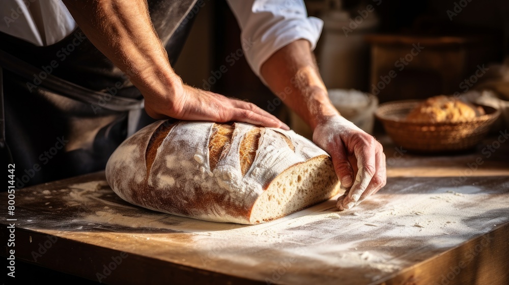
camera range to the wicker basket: 1.6m.
